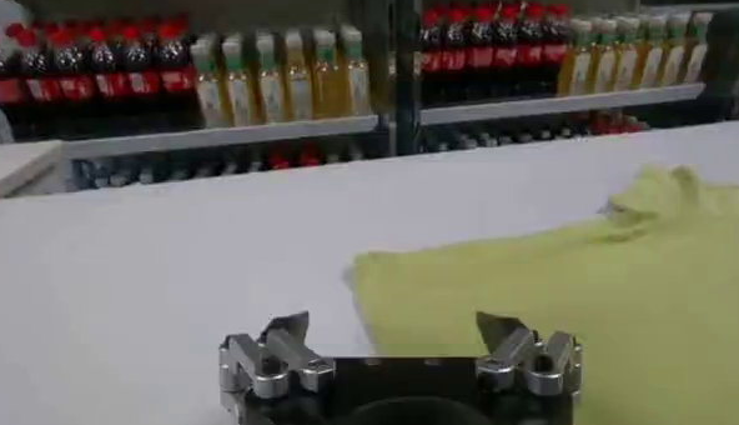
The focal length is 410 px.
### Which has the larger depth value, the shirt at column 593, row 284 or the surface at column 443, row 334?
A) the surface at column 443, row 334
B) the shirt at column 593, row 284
B

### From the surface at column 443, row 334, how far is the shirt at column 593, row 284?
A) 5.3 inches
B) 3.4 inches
A

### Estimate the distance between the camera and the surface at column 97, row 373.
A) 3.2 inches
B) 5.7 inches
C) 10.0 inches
C

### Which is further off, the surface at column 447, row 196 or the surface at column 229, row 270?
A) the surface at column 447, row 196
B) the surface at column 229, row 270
A

